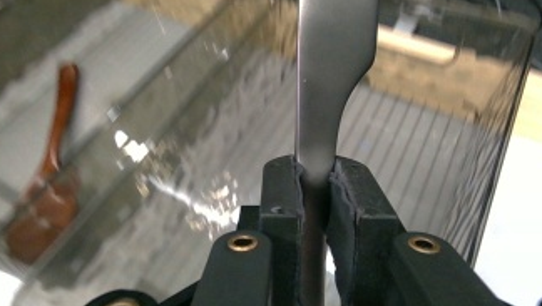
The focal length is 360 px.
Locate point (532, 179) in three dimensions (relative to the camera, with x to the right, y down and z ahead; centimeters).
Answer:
(17.4, 1.8, 23.8)

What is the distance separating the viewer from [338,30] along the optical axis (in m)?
0.09

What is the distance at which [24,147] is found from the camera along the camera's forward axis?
0.922ft

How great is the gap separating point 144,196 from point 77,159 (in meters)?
0.04

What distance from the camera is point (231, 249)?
2.58 inches

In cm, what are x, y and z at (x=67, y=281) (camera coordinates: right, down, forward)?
(-9.3, 5.9, 16.6)

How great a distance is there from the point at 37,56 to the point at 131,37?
0.260 feet

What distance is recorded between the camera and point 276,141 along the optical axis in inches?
10.52

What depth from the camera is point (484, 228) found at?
0.469ft

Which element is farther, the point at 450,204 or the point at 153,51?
the point at 153,51

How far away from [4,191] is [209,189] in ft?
0.49

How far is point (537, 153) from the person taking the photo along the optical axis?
0.25 meters

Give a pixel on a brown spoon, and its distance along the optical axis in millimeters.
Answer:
(47, 184), 171 millimeters

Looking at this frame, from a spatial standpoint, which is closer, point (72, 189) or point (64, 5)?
point (72, 189)

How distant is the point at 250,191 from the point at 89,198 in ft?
0.32

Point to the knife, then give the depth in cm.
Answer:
[335, 34], 8.7 cm

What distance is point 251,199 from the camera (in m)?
0.24

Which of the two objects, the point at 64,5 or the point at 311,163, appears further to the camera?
the point at 64,5

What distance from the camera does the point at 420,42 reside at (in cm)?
25.1
